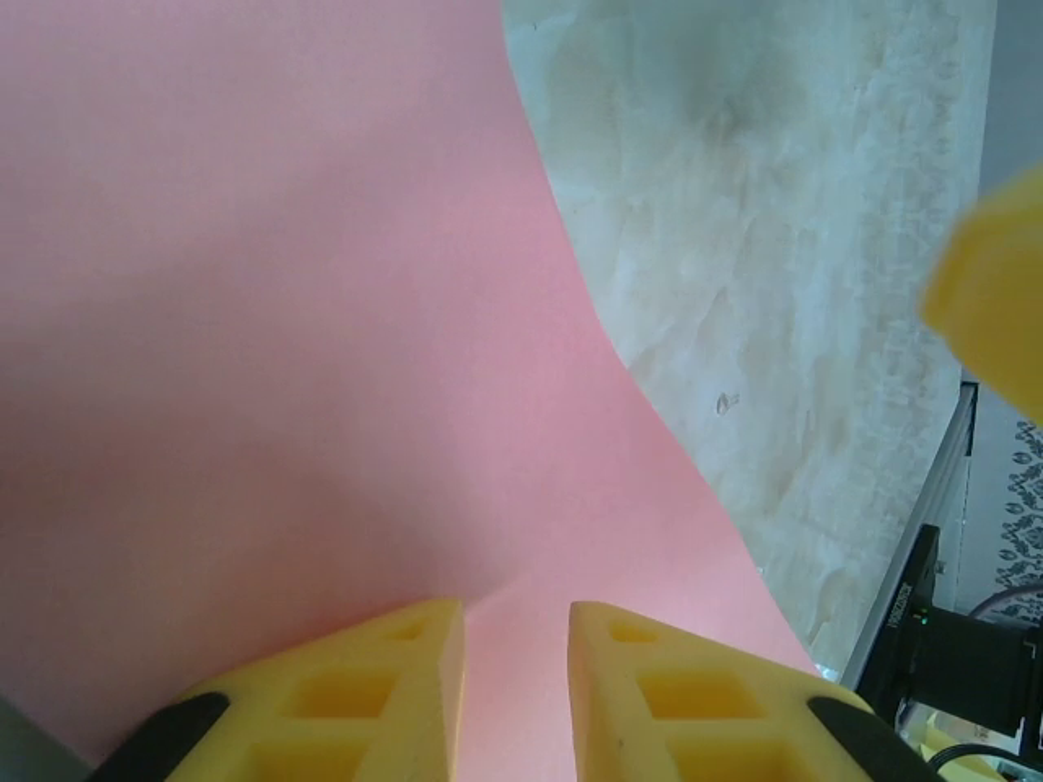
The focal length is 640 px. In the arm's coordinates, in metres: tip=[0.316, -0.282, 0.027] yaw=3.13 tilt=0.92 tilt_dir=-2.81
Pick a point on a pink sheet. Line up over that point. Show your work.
Pink sheet: pixel (316, 390)
Going straight down, the gripper lands at: (458, 604)
Offset right in the picture ≈ -0.023 m
Offset up in the picture ≈ 0.038 m
Picture right, in the arm's axes = (cos(yaw), sin(yaw)) = (cos(3.13), sin(3.13)) = (-1.000, 0.012)
Picture up, in the arm's axes = (-sin(yaw), cos(yaw)) = (-0.012, -1.000)
Move = offset right × picture right + offset up × picture up = -0.023 × (-1.000, 0.012) + 0.038 × (-0.012, -1.000) = (0.023, -0.038) m
Goal = tip + move = (0.316, -0.282) + (0.023, -0.038) = (0.339, -0.320) m
Distance to move = √(0.023² + (-0.038)²) = 0.044 m
Lined up before the move (within 0.02 m)? 0.044 ≥ 0.02, so no
